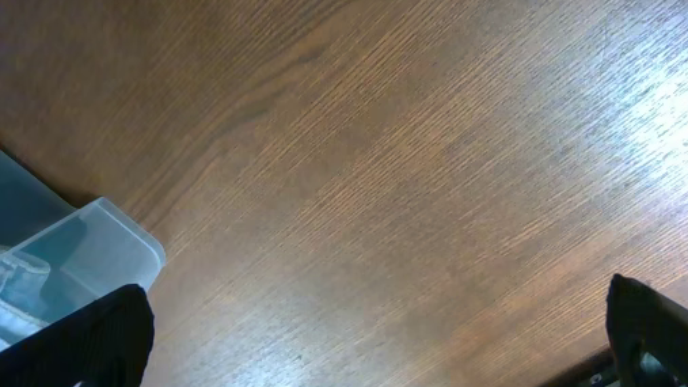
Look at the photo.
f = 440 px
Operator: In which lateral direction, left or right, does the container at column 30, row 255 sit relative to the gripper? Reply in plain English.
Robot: Going by the photo, left.
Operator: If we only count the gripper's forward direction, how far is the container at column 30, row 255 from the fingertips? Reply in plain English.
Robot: About 14.5 centimetres along the axis.
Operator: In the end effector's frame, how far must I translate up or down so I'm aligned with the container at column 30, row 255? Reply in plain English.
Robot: The gripper should go 10.3 centimetres down.
